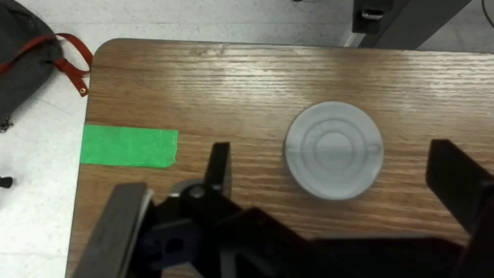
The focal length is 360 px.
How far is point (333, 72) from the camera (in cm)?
23.6
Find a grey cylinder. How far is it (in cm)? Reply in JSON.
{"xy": [334, 150], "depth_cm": 16.4}
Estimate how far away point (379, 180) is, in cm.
23.0
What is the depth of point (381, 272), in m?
0.085
